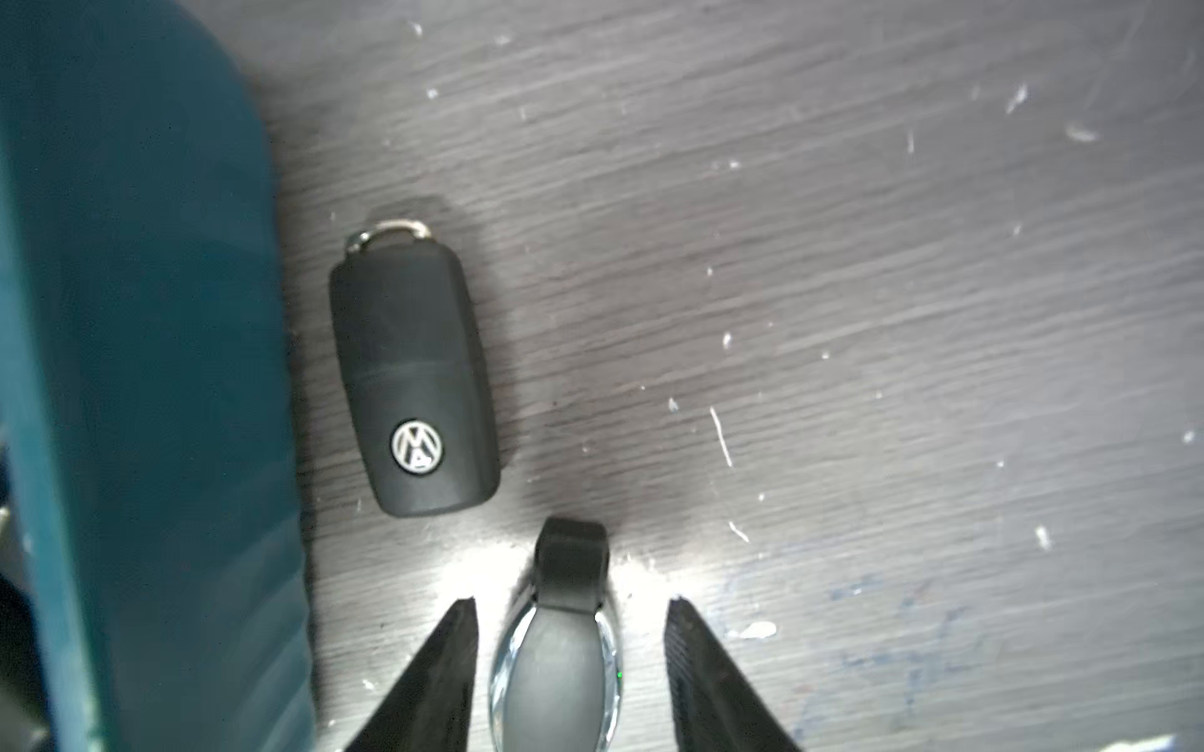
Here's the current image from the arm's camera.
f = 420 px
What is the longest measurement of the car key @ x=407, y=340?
About 7.1 centimeters
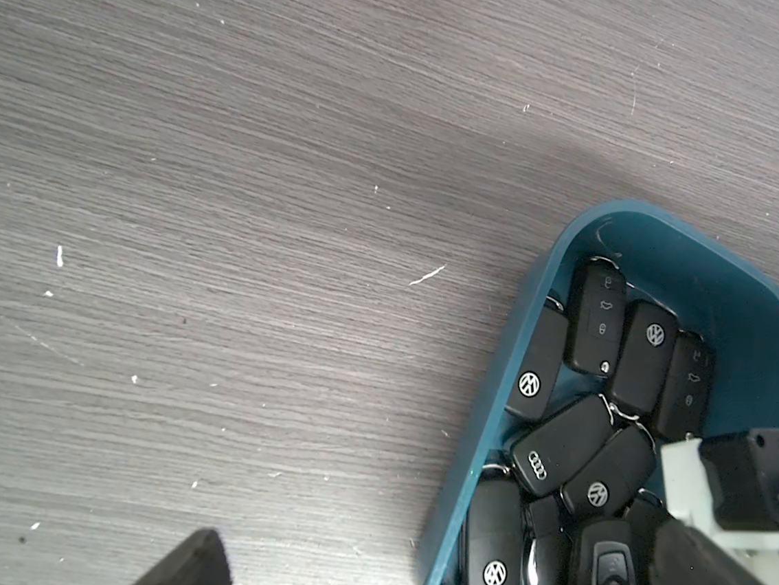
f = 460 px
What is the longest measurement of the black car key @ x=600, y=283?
About 6.5 centimeters
